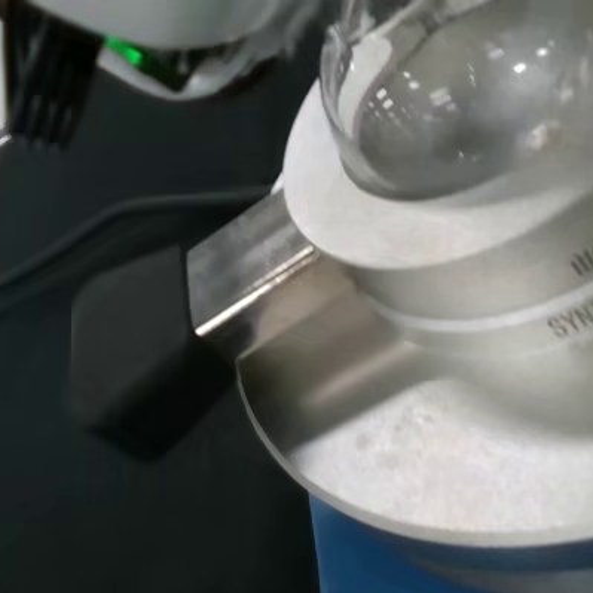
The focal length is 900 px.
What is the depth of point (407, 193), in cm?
15.0
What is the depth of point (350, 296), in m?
0.176
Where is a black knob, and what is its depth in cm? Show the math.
Pixel: (144, 350)
Endpoints: (65, 390), (198, 338)
Apparent size = sqrt((198 - 65)^2 + (390 - 338)^2) = 143 px
True size: about 2.9 cm
Depth = focal length * true size / apparent size = 900 * 2.9 / 143 = 18.3 cm
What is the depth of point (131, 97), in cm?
52.4
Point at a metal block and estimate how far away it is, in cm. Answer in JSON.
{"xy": [485, 358], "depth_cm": 15.5}
